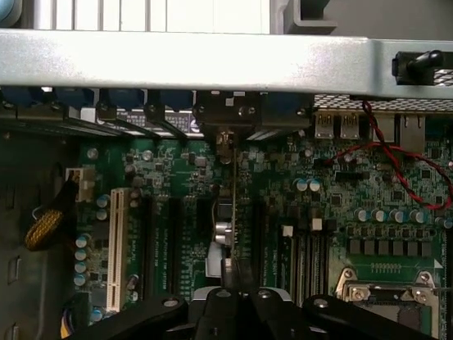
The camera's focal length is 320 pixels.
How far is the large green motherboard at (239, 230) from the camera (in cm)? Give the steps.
True span ≈ 27.6 cm
Edge pixels: (77, 223), (447, 239)
Span in the image = √((447 - 77)² + (239 - 223)²) = 370 px
Distance = focal length × true span / span in the image = 320 × 27.6 / 370 = 23.9 cm
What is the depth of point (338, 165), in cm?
23.9
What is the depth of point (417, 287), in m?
0.232
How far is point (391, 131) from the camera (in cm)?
21.2
